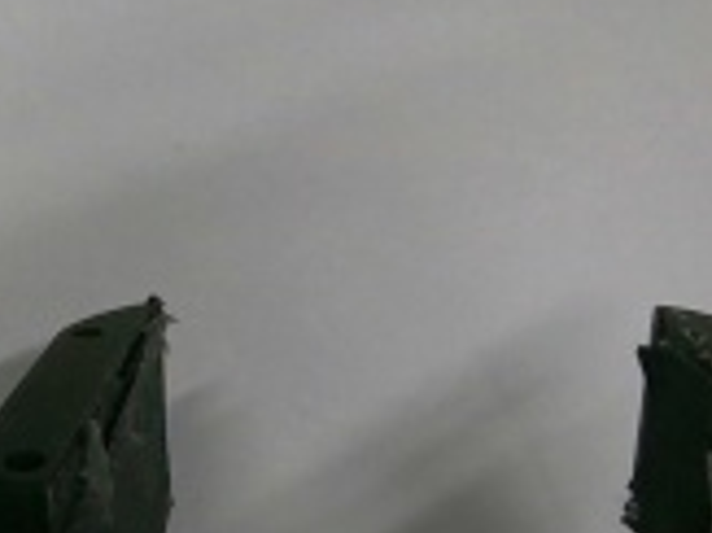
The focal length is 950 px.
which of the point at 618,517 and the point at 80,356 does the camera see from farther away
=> the point at 618,517
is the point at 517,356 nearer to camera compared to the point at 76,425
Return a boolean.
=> false
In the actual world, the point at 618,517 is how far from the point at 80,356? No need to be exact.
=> approx. 0.08 m
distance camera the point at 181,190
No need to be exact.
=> approx. 0.13 m
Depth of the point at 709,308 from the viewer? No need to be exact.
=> approx. 0.15 m
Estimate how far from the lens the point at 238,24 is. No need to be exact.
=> approx. 0.14 m
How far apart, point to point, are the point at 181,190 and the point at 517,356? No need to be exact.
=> approx. 0.05 m
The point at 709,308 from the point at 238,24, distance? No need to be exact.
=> approx. 0.08 m
